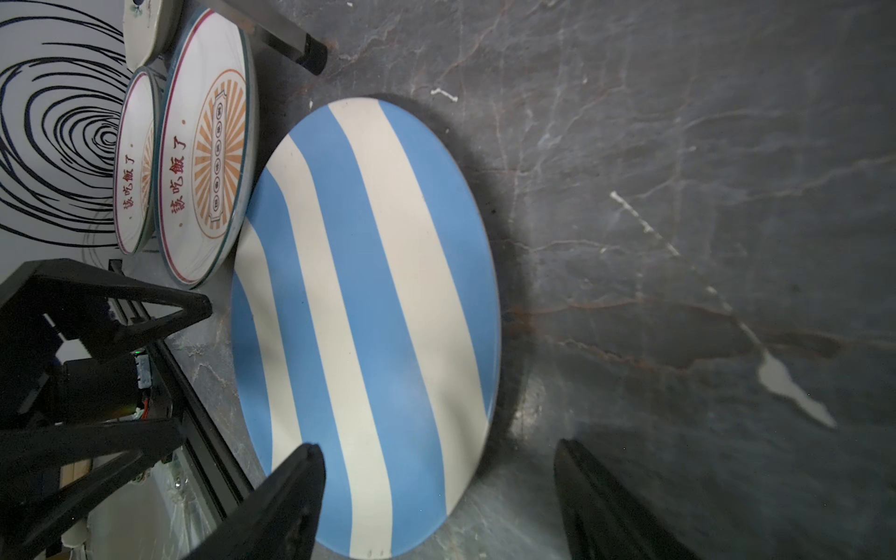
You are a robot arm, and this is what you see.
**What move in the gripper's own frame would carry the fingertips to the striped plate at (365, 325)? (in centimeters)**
Measured from the fingertips in the gripper frame, the striped plate at (365, 325) lies 3.2 cm left, 0.5 cm up and 5.7 cm forward.

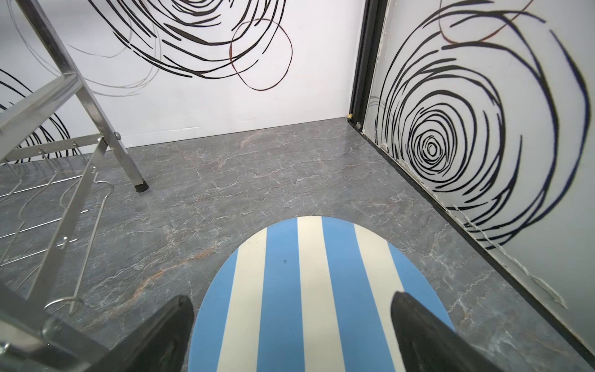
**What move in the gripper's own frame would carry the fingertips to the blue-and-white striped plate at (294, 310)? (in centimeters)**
Measured from the fingertips in the gripper frame, the blue-and-white striped plate lies 0.5 cm right, 8.2 cm down and 5.1 cm forward.

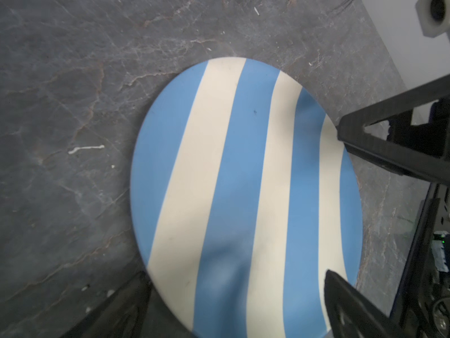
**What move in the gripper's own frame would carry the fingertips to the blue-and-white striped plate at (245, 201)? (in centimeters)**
Measured from the fingertips in the gripper frame, the blue-and-white striped plate lies 0.7 cm right, 1.1 cm up and 4.8 cm forward.

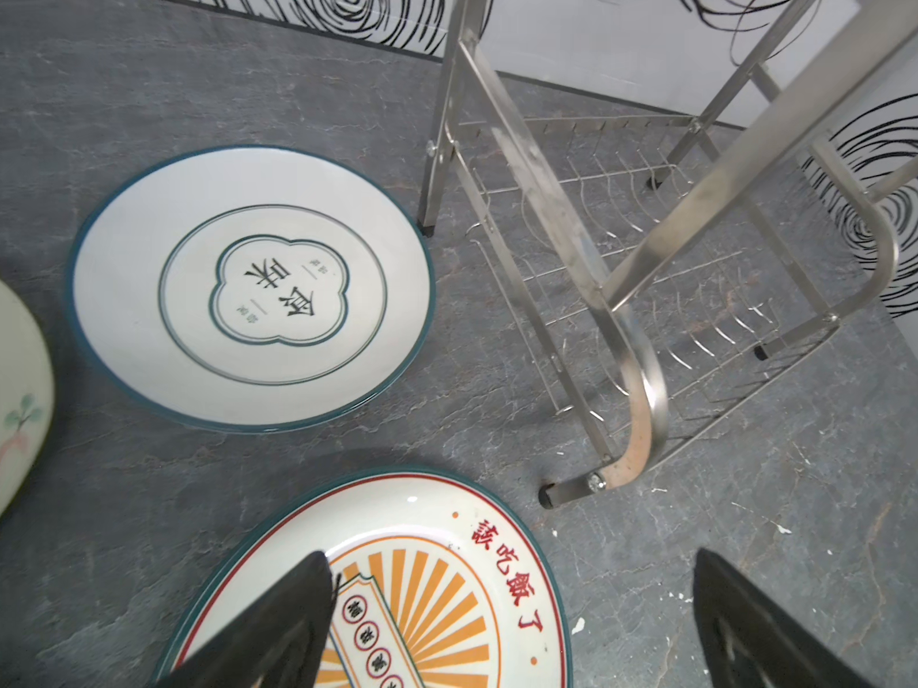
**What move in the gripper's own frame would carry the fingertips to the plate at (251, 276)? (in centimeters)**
Measured from the fingertips in the gripper frame, the plate at (251, 276) lies 17.5 cm left, 1.1 cm up and 19.4 cm forward.

